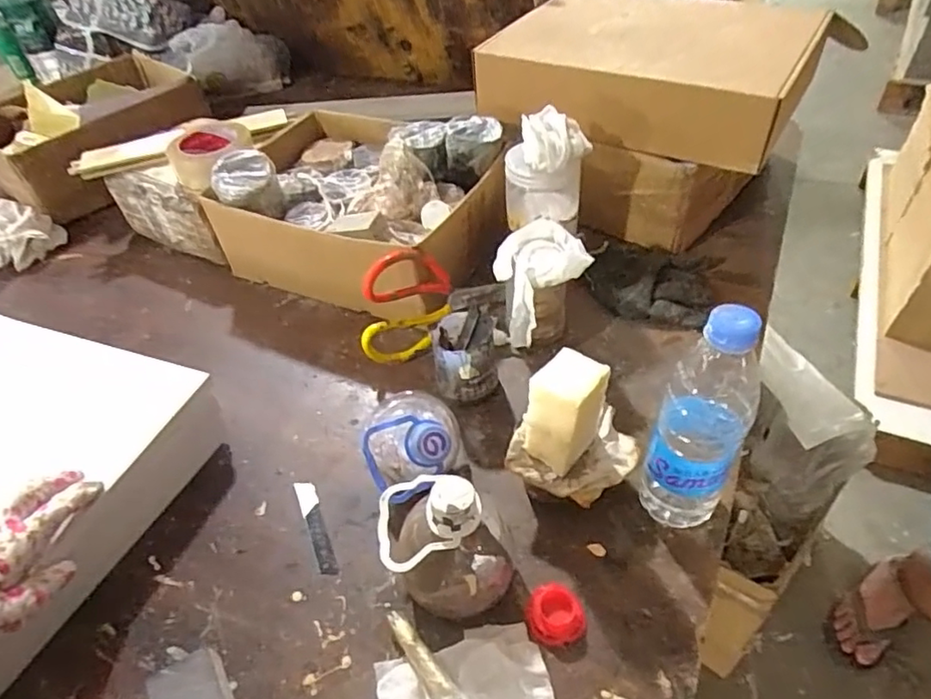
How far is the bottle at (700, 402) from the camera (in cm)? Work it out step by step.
Edges: (742, 305), (670, 527)
Real span ≈ 17.7 cm
Apparent span = sqrt((742 - 670)^2 + (527 - 305)^2) = 233 px
Focal length ≈ 590 px
Depth = focal length * real span / apparent span = 590 * 17.7 / 233 = 44.8 cm
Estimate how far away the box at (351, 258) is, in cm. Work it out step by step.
Edges: (200, 196), (486, 270)
Real span ≈ 37.9 cm
Apparent span = sqrt((486 - 200)^2 + (270 - 196)^2) = 295 px
Depth = focal length * real span / apparent span = 590 * 37.9 / 295 = 75.8 cm
